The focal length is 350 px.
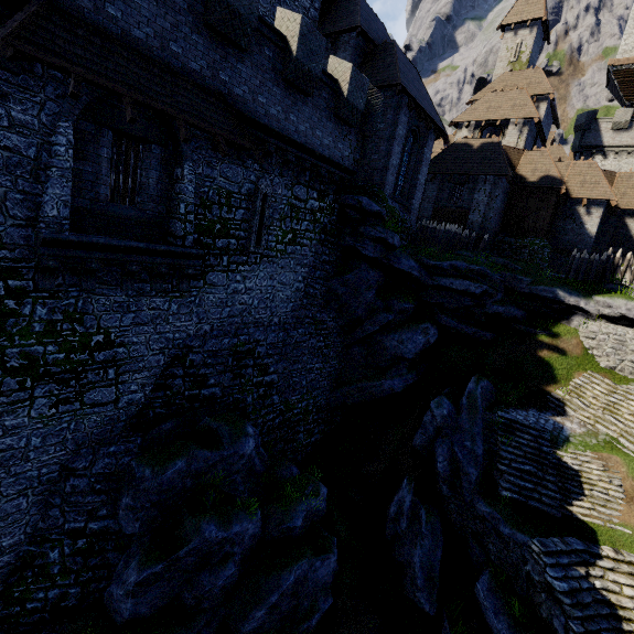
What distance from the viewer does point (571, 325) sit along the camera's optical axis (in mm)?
21338

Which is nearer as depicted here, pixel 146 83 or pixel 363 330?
pixel 146 83

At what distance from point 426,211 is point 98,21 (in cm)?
2515

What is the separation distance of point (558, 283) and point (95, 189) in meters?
24.0

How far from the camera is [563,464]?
1533 cm

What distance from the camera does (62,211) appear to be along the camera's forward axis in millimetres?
8034

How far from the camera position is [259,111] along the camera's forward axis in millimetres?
11234

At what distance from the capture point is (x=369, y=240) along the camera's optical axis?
56.2 feet

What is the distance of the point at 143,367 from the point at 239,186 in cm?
671

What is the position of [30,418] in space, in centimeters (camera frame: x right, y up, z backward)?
(-735, -259, -888)

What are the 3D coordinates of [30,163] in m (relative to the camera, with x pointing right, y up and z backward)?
(-6.28, 3.36, -7.51)

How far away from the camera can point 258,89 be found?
1098cm

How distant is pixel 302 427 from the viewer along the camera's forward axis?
17.2 metres

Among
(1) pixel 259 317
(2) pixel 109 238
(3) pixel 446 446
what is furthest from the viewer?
(3) pixel 446 446

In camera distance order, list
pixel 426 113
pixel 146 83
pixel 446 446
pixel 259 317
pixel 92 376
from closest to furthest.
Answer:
pixel 146 83 → pixel 92 376 → pixel 259 317 → pixel 446 446 → pixel 426 113

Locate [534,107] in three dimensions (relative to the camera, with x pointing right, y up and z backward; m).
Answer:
(17.74, 17.20, -29.13)

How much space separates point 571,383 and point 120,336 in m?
21.9

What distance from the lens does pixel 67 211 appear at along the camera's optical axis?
813 cm

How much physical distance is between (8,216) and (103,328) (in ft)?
11.2

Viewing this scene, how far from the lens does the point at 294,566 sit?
11504 mm

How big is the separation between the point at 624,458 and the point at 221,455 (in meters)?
16.2

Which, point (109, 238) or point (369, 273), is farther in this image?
point (369, 273)

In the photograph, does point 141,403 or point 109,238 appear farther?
point 141,403
